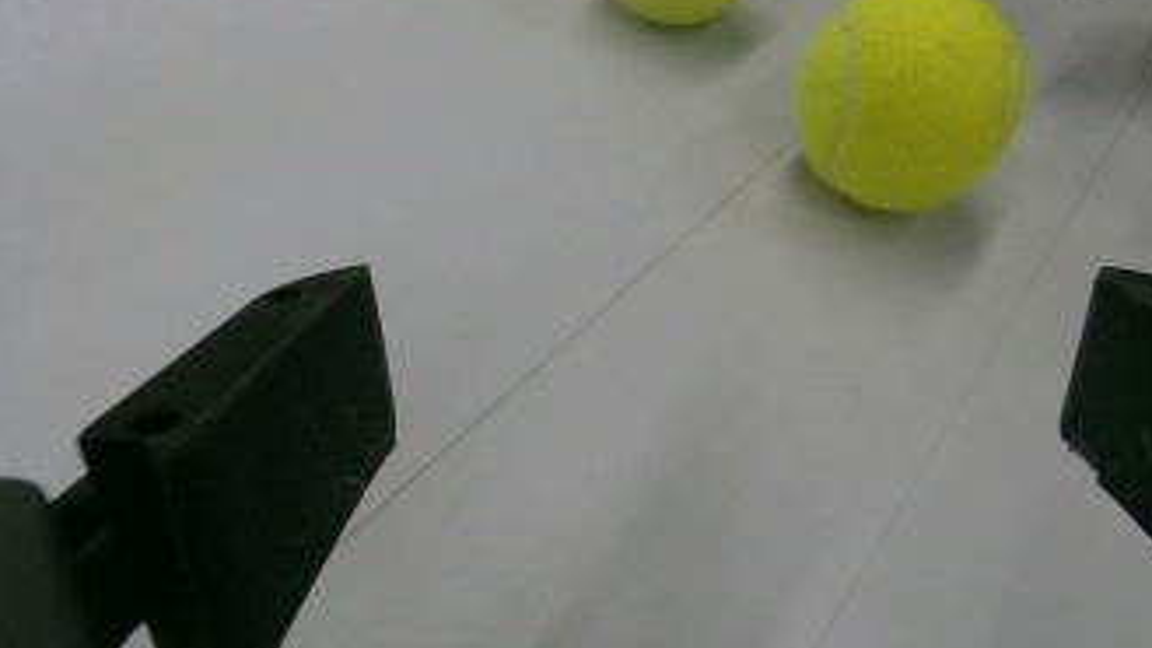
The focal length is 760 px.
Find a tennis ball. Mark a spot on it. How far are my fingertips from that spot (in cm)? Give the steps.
Where the fingertips would meet: pixel (712, 335), depth ≈ 10.8 cm
Tennis ball: pixel (908, 96), depth ≈ 20.1 cm
Ahead = object depth - fingertip depth = 20.1 - 10.8 = 9.3 cm
Right of the fingertips ≈ 5.6 cm
Down from the fingertips ≈ -6.7 cm
Distance = √(ahead² + right² + down²) = √(9.3² + 5.6² + (-6.7)²) = 12.8 cm
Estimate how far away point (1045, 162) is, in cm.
28.1
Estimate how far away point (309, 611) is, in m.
0.149
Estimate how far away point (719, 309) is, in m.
0.213
